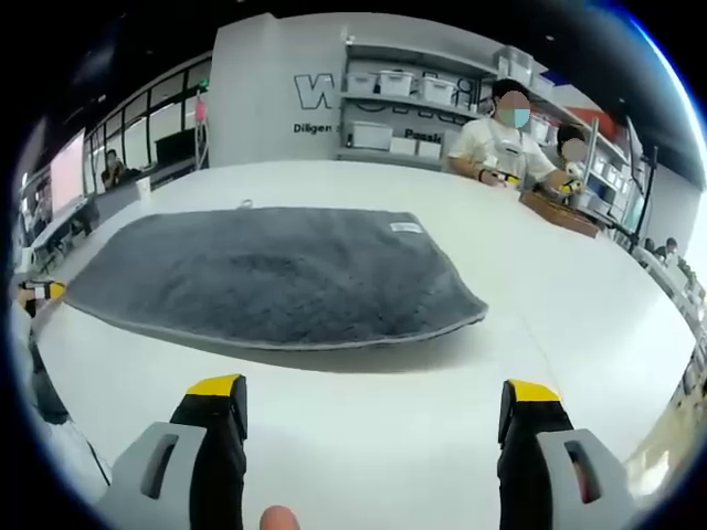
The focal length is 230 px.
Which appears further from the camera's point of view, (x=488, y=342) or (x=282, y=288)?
(x=282, y=288)

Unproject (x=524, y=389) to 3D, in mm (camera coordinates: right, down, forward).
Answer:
(72, 52, 79)

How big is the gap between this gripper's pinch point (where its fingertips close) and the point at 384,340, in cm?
5.9

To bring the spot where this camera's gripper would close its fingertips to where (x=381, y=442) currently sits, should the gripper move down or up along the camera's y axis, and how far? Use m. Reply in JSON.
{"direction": "down", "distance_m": 0.054}

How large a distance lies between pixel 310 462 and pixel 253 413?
0.175 feet

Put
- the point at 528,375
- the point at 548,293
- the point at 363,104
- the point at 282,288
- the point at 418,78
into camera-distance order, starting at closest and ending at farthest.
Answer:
the point at 528,375 < the point at 282,288 < the point at 548,293 < the point at 418,78 < the point at 363,104

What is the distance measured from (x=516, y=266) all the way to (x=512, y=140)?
1.04 m

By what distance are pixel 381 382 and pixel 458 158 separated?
1292 millimetres

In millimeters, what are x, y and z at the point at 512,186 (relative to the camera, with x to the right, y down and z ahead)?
(754, -461, 964)

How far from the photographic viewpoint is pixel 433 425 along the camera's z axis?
135 millimetres

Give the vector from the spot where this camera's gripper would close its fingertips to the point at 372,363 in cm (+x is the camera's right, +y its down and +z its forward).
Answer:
(-0.5, 1.5, 5.0)

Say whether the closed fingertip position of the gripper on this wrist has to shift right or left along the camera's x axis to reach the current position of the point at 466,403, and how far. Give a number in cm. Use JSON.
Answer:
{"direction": "right", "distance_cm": 6.7}

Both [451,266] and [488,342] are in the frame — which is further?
[451,266]

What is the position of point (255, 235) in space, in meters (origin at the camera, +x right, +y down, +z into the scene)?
(-0.170, -0.062, 0.331)

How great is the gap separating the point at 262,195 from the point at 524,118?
4.395 ft

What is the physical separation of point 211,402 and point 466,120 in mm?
3074

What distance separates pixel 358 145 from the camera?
2.07m

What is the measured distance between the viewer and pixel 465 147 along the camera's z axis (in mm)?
1057

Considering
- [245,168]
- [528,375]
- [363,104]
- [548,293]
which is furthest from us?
[363,104]

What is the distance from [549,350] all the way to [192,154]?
11.323ft

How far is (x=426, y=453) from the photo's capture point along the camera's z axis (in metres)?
0.12

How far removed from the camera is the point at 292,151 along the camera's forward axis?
93.81 inches

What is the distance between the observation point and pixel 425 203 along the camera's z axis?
1.770 ft

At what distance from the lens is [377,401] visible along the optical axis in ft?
0.49

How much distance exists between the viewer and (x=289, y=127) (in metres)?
2.22

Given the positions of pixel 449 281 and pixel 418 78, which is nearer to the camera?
pixel 449 281

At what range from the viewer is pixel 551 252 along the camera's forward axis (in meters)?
0.40
